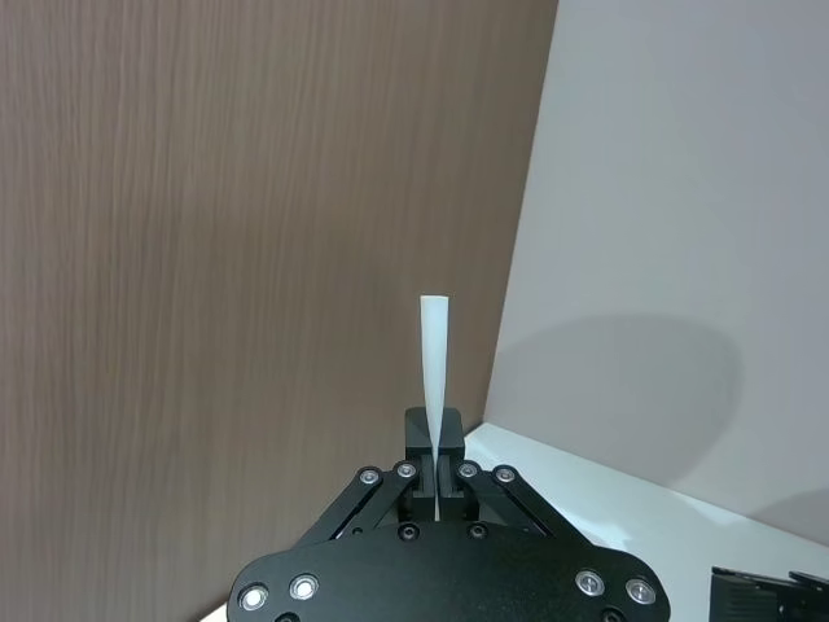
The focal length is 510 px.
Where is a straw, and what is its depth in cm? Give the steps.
Position in the image: (433, 376)
Endpoints: (434, 296), (434, 465)
Span in the image = 465 - 296 = 169 px
True span ~ 5.5 cm
Distance from the camera = focal length * true span / span in the image = 510 * 5.5 / 169 = 16.6 cm
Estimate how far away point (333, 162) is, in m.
0.388
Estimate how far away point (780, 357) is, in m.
0.621
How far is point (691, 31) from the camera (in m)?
0.615
